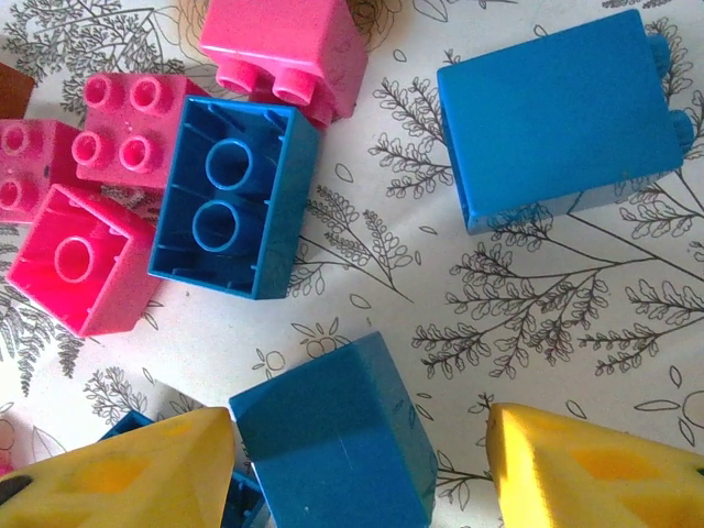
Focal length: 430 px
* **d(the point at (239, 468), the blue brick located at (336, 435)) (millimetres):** 55
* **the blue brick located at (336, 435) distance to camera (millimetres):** 86
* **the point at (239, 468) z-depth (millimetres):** 124
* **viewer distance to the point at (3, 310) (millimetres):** 150
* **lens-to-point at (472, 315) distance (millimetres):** 113
